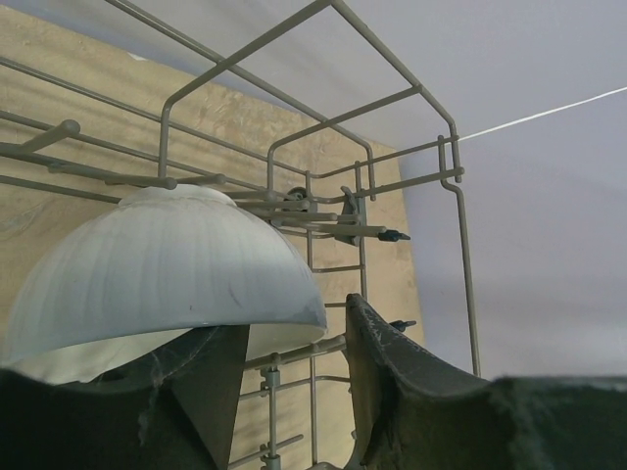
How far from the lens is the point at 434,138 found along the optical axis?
22.33 inches

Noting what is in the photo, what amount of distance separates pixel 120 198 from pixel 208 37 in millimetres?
126

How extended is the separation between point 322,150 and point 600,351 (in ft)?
1.413

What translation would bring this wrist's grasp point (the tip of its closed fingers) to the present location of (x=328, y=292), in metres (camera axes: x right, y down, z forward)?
(0.019, 0.031, 0.250)

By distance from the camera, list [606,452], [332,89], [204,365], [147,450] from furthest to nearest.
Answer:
[332,89]
[204,365]
[147,450]
[606,452]

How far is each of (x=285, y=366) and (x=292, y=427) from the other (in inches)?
2.05

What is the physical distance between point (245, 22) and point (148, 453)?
0.264 metres

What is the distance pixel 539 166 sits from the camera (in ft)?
1.715

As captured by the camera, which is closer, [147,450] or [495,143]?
[147,450]

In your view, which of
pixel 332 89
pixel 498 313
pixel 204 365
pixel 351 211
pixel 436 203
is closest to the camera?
pixel 204 365

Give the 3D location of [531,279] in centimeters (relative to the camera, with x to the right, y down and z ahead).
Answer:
(29.6, 5.7, 52.6)

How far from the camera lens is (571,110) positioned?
0.503 metres

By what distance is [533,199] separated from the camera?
0.526m

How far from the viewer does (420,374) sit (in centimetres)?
7.2

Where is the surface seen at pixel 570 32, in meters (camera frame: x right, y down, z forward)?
(0.229, -0.187, 0.342)

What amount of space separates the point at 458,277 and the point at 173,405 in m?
0.567

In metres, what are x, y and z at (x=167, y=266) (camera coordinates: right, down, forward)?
(-0.047, 0.009, 0.117)

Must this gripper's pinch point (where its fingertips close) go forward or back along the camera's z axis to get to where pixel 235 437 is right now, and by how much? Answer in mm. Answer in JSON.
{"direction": "forward", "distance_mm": 130}

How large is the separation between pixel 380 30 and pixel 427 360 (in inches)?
11.08

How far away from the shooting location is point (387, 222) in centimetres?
52.8

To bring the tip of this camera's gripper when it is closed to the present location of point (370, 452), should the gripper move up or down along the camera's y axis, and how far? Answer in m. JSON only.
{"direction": "down", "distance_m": 0.035}

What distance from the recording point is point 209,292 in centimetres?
11.8

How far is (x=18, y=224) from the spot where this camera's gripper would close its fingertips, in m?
0.157

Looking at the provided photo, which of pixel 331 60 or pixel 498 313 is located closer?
pixel 331 60

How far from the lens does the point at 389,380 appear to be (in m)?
0.078

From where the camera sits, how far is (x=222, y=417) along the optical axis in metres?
0.115

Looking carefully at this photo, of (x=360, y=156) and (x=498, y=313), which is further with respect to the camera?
(x=498, y=313)
